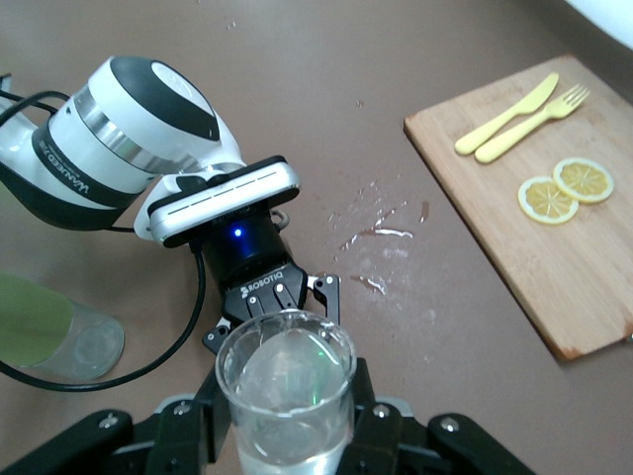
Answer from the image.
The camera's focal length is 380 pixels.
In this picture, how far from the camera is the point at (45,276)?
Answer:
About 19.7 in from the camera.
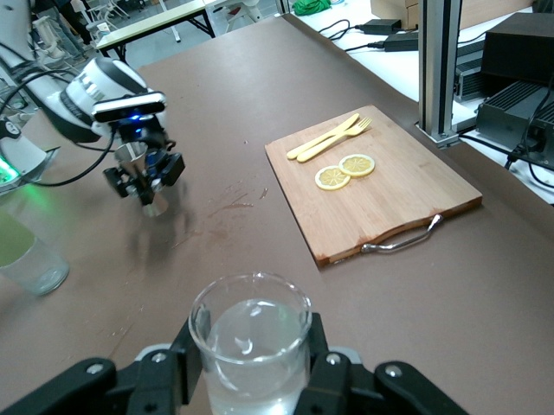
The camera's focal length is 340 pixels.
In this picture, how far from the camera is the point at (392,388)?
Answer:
About 3.9 in from the camera.
